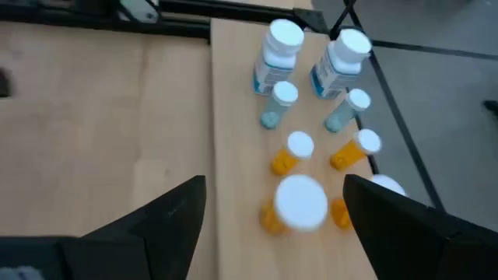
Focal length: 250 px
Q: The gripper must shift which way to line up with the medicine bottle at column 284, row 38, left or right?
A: right
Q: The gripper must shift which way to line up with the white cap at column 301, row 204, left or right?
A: right
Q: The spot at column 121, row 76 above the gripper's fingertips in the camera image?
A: yes
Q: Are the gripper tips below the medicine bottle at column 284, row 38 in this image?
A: yes
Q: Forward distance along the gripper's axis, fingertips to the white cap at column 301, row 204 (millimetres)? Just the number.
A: 74
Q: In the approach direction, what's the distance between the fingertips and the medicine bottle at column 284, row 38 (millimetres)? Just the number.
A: 187
